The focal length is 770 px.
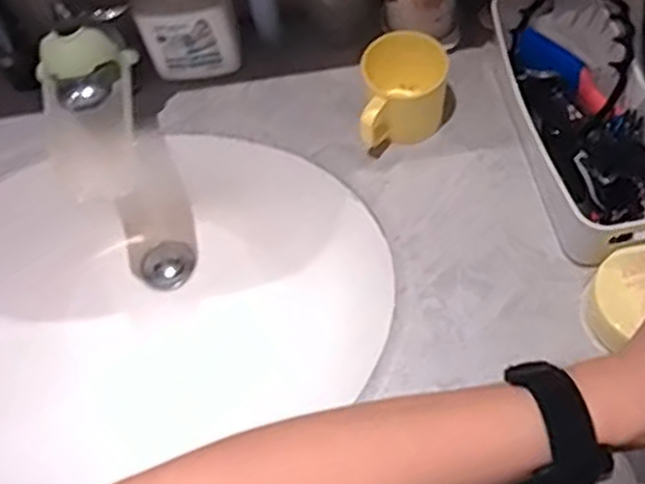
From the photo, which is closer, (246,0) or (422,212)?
(422,212)

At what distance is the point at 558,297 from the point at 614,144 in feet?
0.457

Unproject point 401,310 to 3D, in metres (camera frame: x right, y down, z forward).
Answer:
(0.067, 0.056, 0.645)

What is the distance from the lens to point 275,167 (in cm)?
76.6

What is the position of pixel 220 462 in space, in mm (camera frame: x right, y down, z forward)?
(-41, 90, 332)

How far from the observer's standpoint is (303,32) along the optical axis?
2.533ft

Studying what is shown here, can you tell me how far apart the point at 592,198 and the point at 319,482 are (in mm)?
383

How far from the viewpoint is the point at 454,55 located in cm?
75.8

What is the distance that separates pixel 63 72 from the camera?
25.80 inches

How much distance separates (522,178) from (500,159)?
1.15 inches

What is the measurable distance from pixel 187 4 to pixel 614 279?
1.450 ft

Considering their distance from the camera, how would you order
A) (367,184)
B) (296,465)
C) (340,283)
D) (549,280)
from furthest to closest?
(340,283) → (367,184) → (549,280) → (296,465)

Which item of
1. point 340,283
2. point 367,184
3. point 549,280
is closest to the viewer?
point 549,280

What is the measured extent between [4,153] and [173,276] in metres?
0.209

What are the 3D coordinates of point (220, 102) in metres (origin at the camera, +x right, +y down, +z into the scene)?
(-0.100, -0.140, 0.769)

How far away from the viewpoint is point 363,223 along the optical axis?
0.778m

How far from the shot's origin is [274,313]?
832mm

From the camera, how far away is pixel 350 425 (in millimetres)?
343

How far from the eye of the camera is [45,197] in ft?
2.611

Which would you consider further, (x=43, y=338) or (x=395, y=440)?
(x=43, y=338)

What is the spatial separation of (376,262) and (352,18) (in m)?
0.247

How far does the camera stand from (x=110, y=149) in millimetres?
667

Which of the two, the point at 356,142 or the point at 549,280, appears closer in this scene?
the point at 549,280
